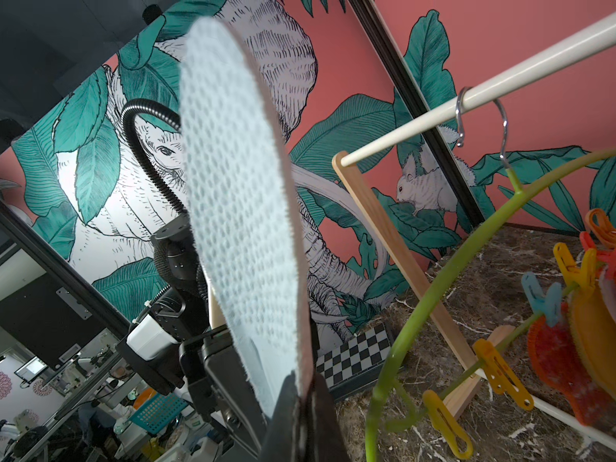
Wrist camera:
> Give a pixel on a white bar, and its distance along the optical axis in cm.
(414, 127), 24.4 centimeters
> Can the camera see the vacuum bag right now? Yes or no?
no
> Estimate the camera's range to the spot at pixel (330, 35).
70.6 centimeters
